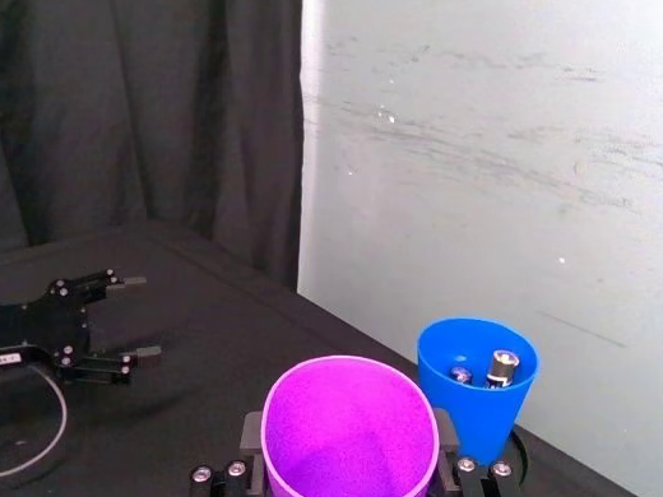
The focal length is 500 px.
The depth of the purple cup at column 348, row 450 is 17.1 centimetres.
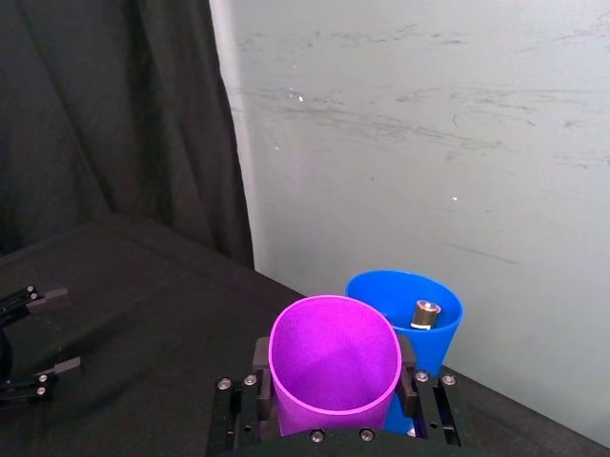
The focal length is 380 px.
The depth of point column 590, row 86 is 43.9 centimetres.
